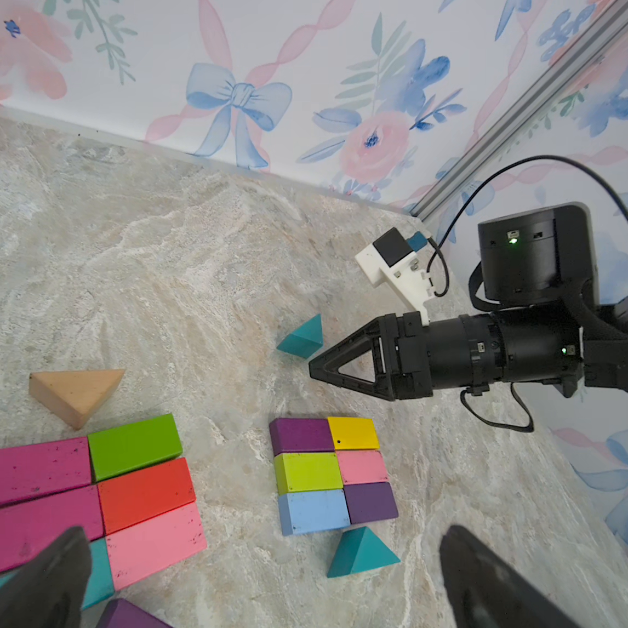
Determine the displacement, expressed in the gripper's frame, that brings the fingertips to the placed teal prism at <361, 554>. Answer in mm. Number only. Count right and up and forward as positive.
+73, -186, +120
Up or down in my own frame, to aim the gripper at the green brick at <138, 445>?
down
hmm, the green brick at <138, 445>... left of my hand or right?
left
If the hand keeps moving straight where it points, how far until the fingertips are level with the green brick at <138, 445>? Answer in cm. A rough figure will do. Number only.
13
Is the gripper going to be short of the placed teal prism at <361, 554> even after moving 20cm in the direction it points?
no
